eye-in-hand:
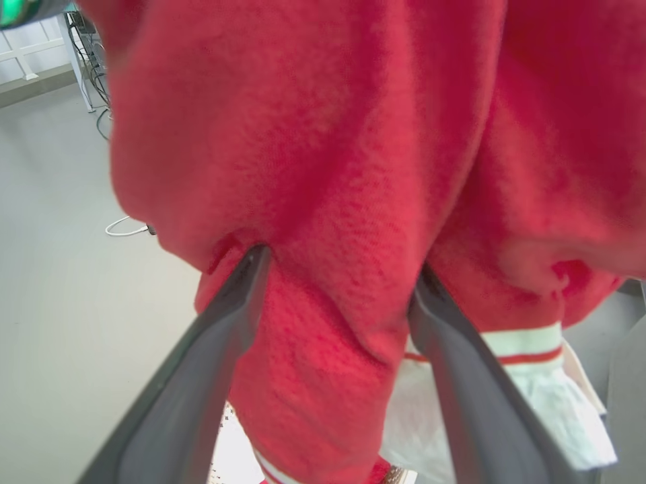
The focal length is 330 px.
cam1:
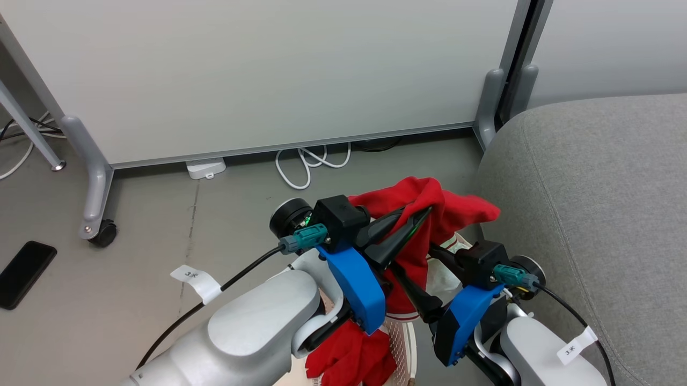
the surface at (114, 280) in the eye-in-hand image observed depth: 0.801 m.
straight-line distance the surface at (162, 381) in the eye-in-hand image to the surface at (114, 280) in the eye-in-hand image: 0.877 m.
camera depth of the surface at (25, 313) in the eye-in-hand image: 0.748 m.
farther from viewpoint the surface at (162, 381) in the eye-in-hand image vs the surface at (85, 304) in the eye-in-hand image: The surface at (85, 304) in the eye-in-hand image.
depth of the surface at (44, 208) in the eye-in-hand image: 1.063 m.
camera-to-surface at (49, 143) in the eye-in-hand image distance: 1.457 m.
